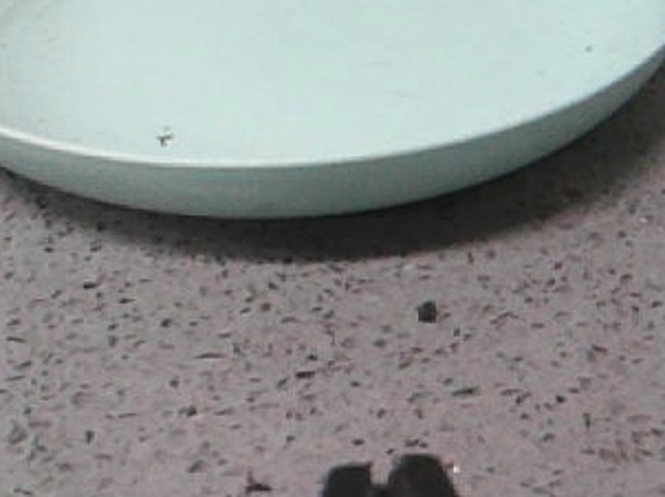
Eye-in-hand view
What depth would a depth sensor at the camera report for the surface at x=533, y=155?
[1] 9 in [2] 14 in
[1] 9 in
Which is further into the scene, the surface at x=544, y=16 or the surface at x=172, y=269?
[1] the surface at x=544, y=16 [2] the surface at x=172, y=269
[1] the surface at x=544, y=16
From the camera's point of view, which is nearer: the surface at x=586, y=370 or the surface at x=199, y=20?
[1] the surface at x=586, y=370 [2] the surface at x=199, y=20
[1] the surface at x=586, y=370
